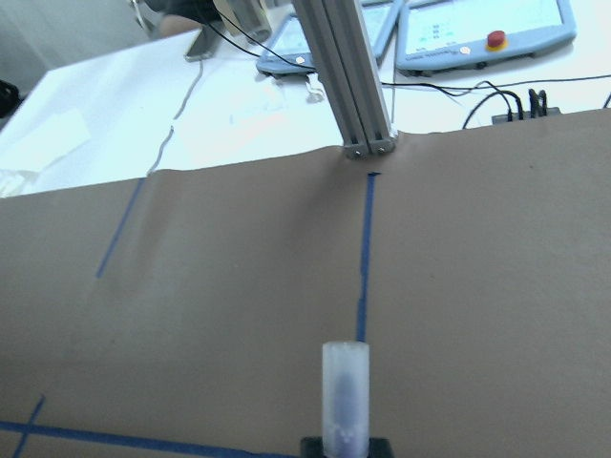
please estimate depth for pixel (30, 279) 27.4 in, roughly.
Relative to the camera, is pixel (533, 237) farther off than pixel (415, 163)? No
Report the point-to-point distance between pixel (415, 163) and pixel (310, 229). It comes to 6.2 in.
